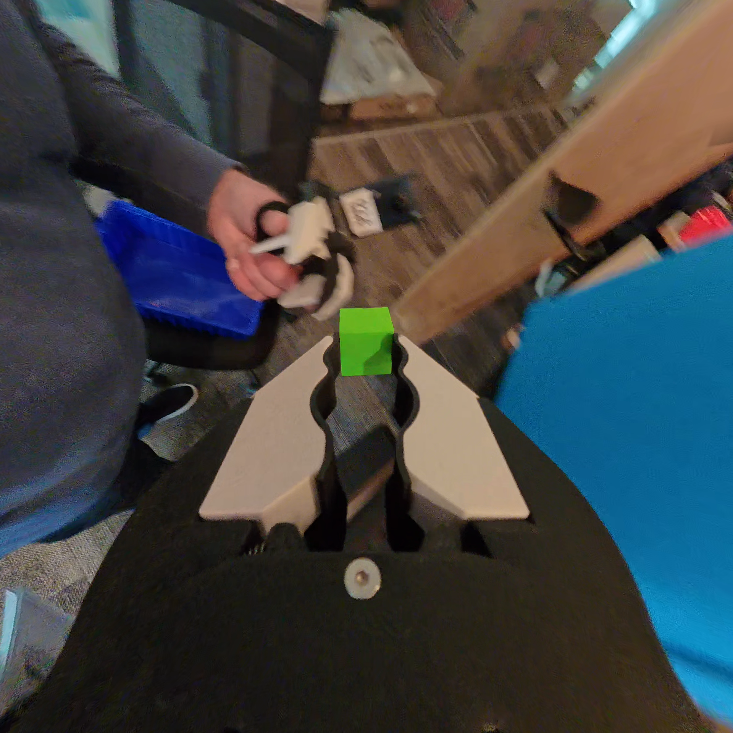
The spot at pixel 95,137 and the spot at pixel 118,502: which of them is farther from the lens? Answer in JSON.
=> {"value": "spot at pixel 118,502"}
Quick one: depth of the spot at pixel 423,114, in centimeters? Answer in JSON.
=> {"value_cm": 235}
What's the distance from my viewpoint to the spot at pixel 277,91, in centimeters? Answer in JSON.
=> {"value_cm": 73}
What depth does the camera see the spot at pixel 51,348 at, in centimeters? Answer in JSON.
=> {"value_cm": 20}
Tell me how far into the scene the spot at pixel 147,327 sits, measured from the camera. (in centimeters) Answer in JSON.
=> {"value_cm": 84}
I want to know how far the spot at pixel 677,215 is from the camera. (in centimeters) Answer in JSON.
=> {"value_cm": 148}
